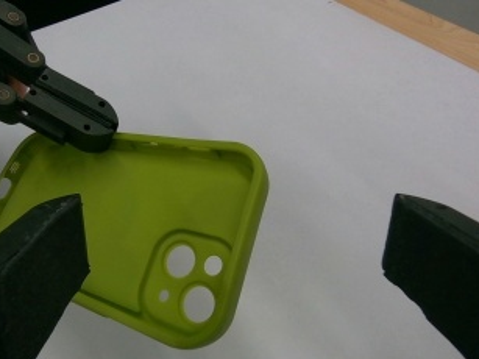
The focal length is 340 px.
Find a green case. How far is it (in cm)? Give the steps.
Location: (175, 191)
Opposite edges: (87, 306), (162, 138)
Apparent span = √((162 − 87)² + (306 − 138)²) = 184 px
Physical span ≈ 7.5 cm
Distance = focal length × physical span ÷ apparent span = 340 × 7.5 ÷ 184 = 13.9 cm
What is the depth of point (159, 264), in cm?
13.2
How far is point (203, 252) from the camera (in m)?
0.126
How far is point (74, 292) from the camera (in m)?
0.086
